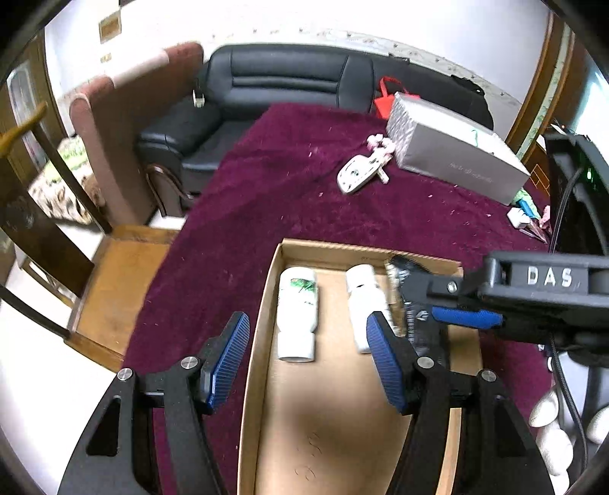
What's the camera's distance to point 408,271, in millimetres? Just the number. 204
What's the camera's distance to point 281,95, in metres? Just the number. 1.038
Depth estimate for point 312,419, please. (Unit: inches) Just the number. 6.3
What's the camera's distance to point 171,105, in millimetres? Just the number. 945
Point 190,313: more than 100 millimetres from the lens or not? Yes.
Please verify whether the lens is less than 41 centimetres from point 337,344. Yes.
